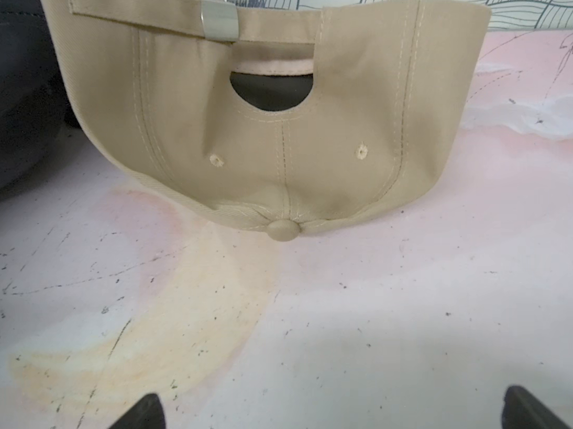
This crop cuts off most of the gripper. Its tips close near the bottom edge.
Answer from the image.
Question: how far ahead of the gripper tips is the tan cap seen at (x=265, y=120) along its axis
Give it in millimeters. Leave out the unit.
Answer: 176

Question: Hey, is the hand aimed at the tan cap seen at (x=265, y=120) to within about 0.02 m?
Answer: No.

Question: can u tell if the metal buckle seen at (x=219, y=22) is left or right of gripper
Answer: left

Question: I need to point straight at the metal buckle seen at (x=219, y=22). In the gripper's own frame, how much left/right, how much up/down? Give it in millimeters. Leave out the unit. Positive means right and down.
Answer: [-63, -87]

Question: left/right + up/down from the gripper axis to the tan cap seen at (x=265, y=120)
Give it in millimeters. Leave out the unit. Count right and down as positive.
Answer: [-45, -32]

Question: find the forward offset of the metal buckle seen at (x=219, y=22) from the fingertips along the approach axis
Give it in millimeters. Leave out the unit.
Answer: 158

